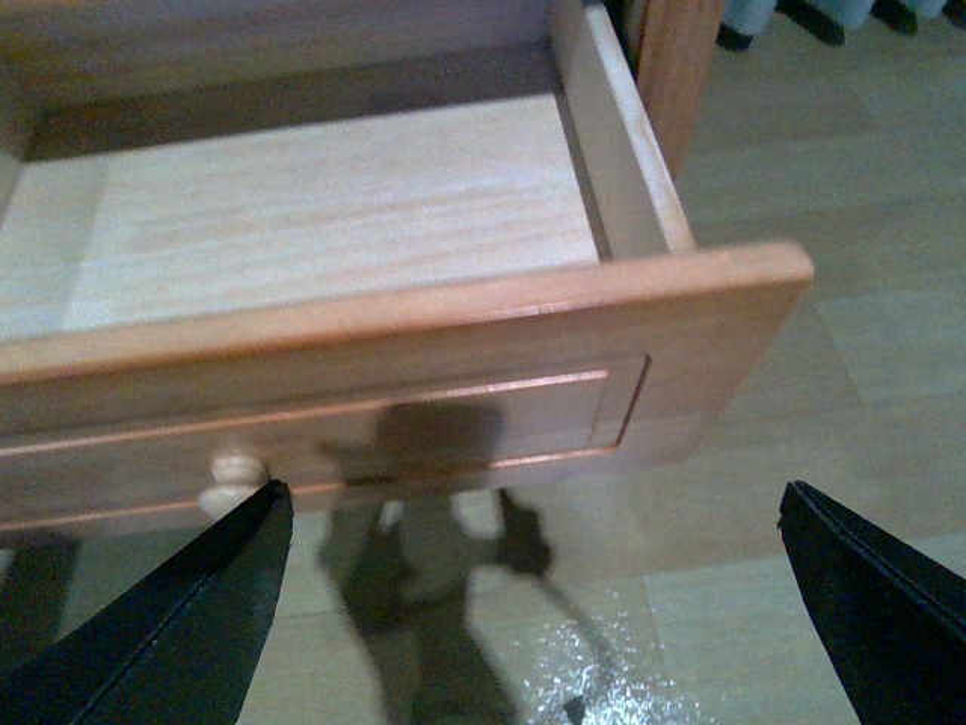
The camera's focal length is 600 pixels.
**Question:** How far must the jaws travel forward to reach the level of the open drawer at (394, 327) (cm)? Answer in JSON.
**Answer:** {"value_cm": 6.8}

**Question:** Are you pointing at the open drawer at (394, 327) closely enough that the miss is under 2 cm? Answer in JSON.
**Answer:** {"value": false}

